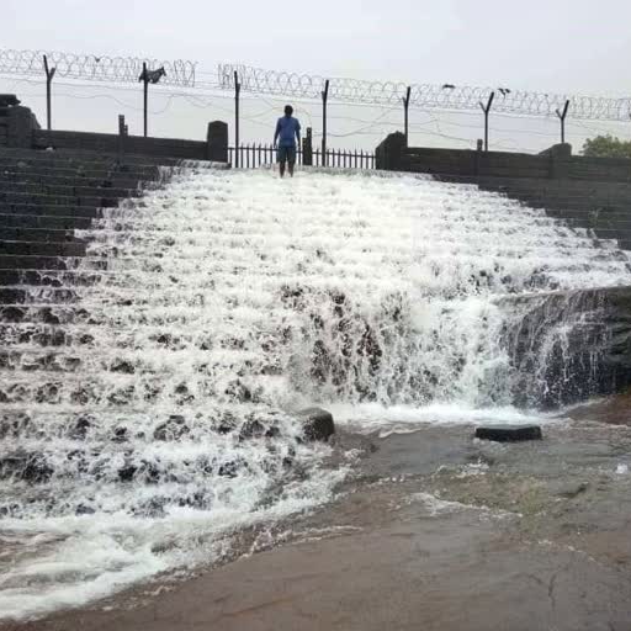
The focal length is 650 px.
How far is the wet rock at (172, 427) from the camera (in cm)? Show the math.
Edges: (154, 429), (188, 429)
Real size ≈ 23.9 cm
Size in the image = 188 - 154 = 34 px
Depth = focal length * real size / size in the image = 650 * 23.9 / 34 = 456.9 cm
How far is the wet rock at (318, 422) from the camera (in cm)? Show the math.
Edges: (300, 424), (335, 424)
Real size ≈ 25.7 cm
Size in the image = 335 - 300 = 35 px
Depth = focal length * real size / size in the image = 650 * 25.7 / 35 = 477.3 cm
